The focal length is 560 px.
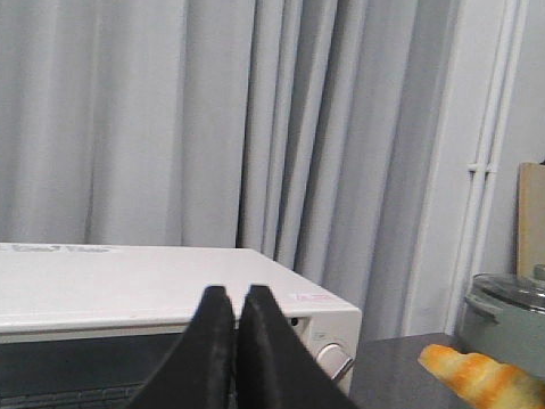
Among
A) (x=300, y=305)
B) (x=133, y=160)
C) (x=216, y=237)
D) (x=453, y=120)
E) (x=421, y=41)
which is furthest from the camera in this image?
(x=453, y=120)

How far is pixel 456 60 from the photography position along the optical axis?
3.500ft

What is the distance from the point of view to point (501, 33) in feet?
3.68

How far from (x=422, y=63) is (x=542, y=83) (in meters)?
0.37

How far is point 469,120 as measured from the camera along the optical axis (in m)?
1.13

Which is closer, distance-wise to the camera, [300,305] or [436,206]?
[300,305]

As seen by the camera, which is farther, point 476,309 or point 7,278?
point 476,309

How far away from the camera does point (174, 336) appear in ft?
1.89

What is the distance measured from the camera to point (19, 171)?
2.146ft

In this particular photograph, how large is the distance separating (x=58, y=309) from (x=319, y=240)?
1.891 ft

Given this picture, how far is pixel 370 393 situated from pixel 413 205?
0.37 metres

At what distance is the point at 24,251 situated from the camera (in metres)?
0.54

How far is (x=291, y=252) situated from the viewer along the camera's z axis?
0.92 meters

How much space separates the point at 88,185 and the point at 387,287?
0.62m

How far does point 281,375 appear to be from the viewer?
0.265 feet

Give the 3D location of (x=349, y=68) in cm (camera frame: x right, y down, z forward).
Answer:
(12.4, -21.7, 89.6)

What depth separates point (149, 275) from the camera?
540mm

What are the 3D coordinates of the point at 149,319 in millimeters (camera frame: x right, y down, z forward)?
(-95, 88, 435)

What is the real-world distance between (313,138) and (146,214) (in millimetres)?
300

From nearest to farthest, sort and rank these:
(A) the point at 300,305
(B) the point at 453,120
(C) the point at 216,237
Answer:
(A) the point at 300,305, (C) the point at 216,237, (B) the point at 453,120

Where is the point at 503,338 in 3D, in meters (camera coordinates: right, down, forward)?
(0.388, 0.225, 0.999)

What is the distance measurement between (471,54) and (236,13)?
544 millimetres
